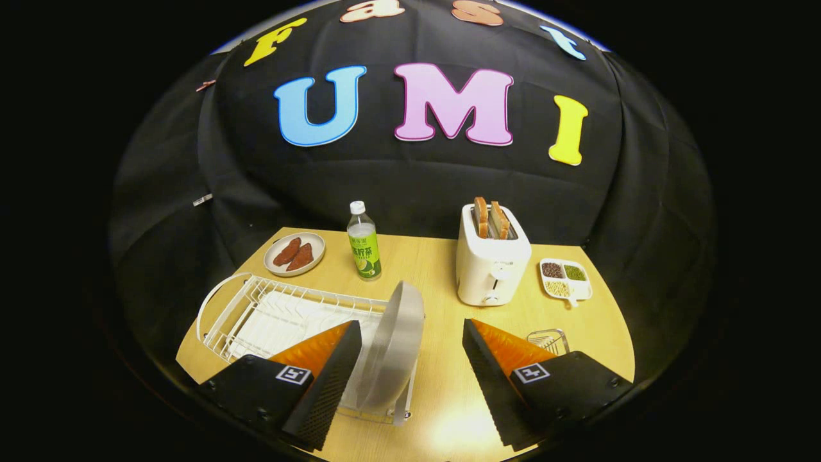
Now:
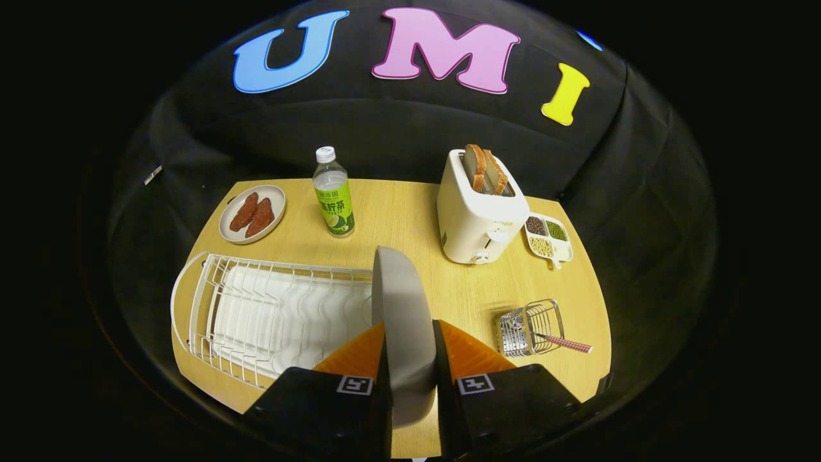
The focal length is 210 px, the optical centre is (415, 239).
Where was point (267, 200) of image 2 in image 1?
[308, 245]
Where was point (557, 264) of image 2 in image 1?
[574, 302]
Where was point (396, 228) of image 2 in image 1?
[417, 275]
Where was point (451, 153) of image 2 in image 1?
[464, 208]
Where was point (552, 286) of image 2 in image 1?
[569, 324]
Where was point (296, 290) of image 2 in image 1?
[321, 315]
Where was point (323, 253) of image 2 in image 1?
[351, 292]
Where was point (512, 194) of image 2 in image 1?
[515, 237]
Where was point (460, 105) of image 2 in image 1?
[473, 162]
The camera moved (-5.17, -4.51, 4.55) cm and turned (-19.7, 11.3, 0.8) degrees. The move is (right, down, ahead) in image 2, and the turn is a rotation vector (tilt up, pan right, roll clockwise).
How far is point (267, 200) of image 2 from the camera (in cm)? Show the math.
In image 1: (308, 245)
Lens distortion: too large to triangulate
Estimated depth ≈ 43.0 cm
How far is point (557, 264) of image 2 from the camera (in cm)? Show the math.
In image 1: (574, 302)
Lens distortion: too large to triangulate
Estimated depth ≈ 41.7 cm
